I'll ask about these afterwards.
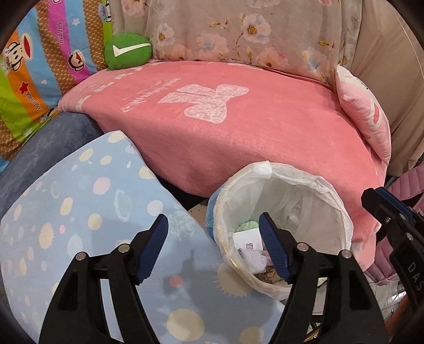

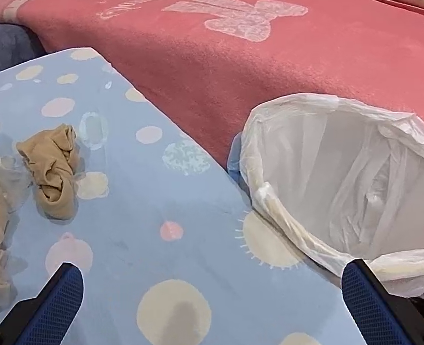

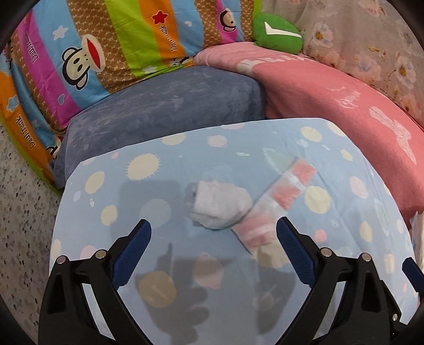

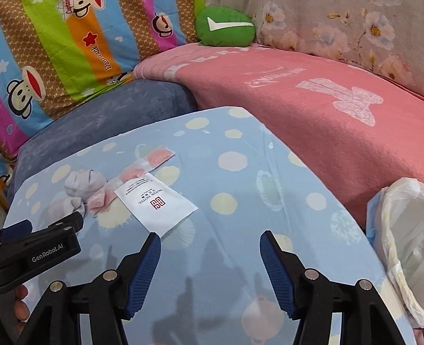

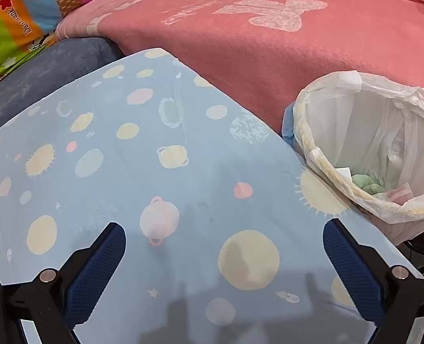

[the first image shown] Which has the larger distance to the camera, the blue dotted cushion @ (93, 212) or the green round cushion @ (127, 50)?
green round cushion
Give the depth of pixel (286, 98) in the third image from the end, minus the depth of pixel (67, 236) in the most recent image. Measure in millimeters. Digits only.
226
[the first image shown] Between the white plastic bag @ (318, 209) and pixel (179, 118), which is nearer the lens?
white plastic bag @ (318, 209)
